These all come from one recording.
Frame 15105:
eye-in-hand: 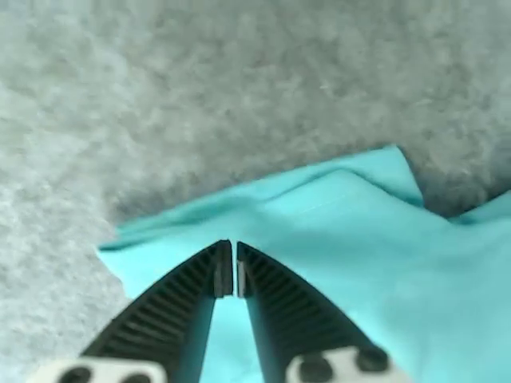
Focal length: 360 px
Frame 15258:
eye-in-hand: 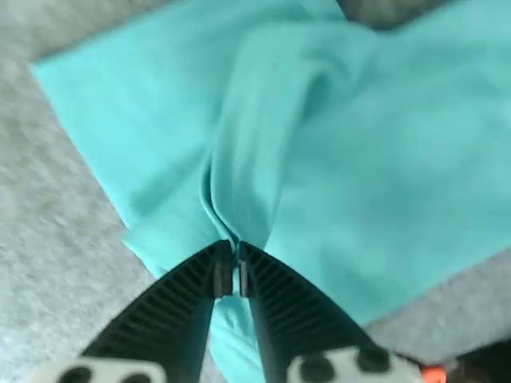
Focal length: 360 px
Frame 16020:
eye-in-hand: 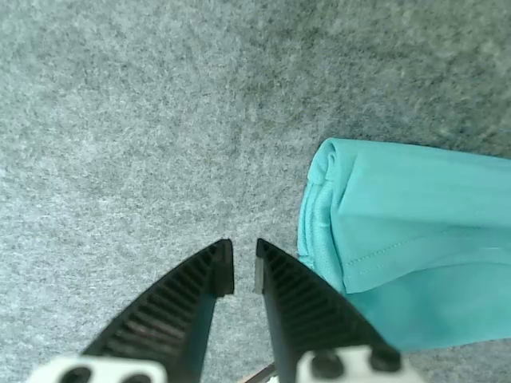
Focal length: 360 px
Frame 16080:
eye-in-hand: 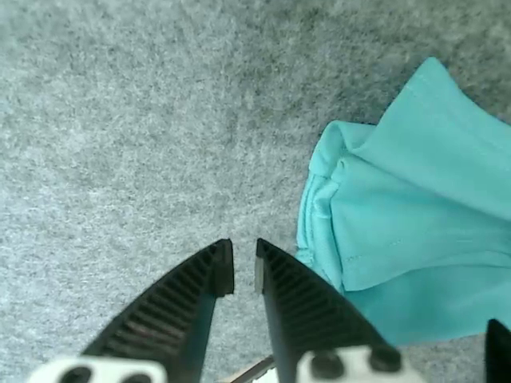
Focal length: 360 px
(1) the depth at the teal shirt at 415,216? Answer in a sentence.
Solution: It's about 180 mm away.
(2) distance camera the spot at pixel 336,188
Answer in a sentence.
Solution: It's roughly 168 mm from the lens.
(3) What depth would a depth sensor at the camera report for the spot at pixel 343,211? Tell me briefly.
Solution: Roughly 174 mm from the viewpoint.
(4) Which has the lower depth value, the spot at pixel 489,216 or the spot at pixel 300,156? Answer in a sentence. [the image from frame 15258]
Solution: That's the spot at pixel 300,156.
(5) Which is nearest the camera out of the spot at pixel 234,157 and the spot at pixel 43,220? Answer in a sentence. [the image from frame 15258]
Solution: The spot at pixel 234,157 is closer to the camera.
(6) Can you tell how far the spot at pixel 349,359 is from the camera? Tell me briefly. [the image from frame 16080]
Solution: 75 mm from the camera.
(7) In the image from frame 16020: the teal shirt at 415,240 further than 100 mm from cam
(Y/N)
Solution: Y
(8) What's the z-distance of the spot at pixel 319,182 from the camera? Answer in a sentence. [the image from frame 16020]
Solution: I'd estimate 171 mm.
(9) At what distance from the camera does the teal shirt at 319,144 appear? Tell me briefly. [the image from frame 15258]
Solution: Estimated at 168 mm.
